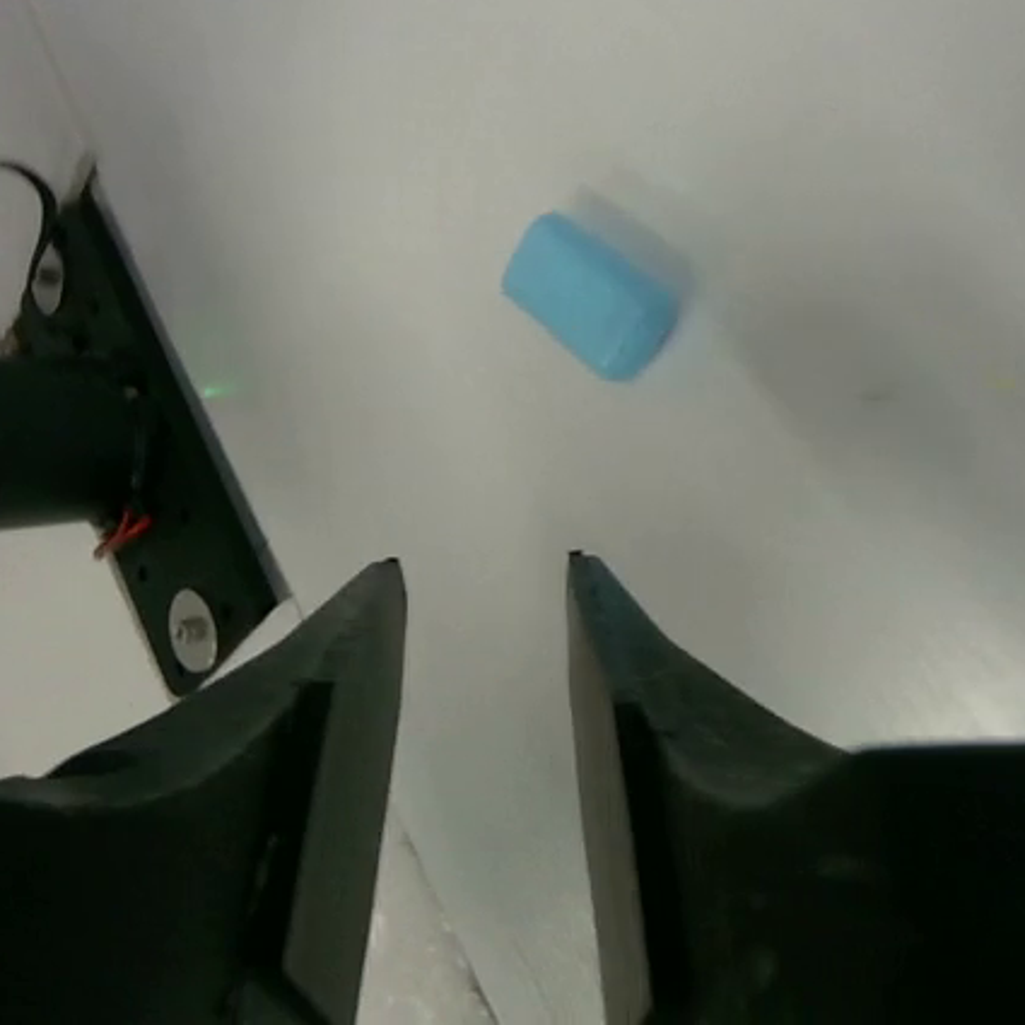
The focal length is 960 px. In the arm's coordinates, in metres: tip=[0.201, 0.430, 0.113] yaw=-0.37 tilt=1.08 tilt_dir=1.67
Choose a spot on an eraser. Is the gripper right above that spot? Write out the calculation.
Eraser: pixel (570, 278)
Going straight down, the gripper lands at: (733, 546)
Gap right in the picture ≈ -0.031 m
Gap up in the picture ≈ 0.062 m
Picture right, in the arm's axes = (cos(yaw), sin(yaw)) = (cos(-0.37), sin(-0.37)) = (0.932, -0.362)
Picture up, in the arm's axes = (-sin(yaw), cos(yaw)) = (0.362, 0.932)
Move = gap right * picture right + gap up * picture up = -0.031 * (0.932, -0.362) + 0.062 * (0.362, 0.932) = (-0.006, 0.069) m
New position = tip + move = (0.201, 0.430) + (-0.006, 0.069) = (0.195, 0.499) m
Length of the move = sqrt((-0.006)^2 + 0.069^2) = 0.069 m
Lined up (within 0.02 m)? 0.069 >= 0.02, so no
